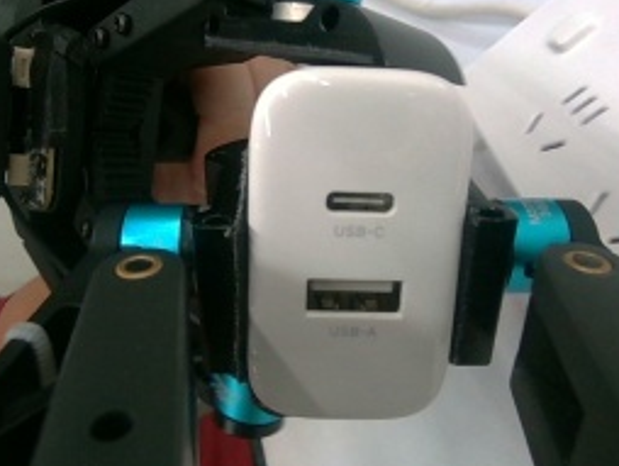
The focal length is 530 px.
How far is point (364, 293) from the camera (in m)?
0.087
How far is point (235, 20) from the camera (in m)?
0.090
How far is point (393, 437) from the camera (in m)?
0.187
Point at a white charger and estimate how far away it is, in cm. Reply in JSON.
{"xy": [364, 130], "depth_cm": 8.1}
